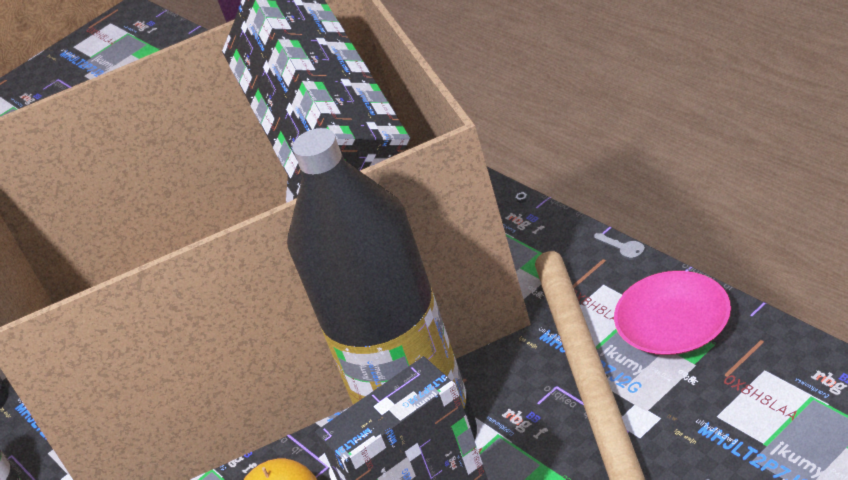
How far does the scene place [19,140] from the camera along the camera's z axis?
1.27 metres

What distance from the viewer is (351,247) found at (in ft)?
3.13

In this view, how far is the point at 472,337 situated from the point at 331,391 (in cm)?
12.9

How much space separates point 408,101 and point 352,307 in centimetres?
35.7

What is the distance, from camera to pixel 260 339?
43.71 inches

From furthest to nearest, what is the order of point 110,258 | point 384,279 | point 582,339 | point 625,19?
point 625,19 → point 110,258 → point 582,339 → point 384,279

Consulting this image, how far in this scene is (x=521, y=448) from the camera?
110.5cm

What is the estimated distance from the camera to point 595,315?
3.920ft

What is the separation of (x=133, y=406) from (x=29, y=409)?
0.264 ft

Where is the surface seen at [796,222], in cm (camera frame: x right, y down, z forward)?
(62.8, -3.0, 234.3)

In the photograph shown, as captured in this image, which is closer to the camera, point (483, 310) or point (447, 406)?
point (447, 406)

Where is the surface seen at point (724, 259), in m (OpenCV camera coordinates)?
(0.502, 0.033, 2.320)

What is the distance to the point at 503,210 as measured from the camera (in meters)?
1.33

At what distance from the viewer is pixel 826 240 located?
2294 millimetres

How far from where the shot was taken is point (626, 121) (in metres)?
2.66

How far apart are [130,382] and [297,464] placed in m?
0.15

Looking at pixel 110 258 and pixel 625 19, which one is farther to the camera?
pixel 625 19
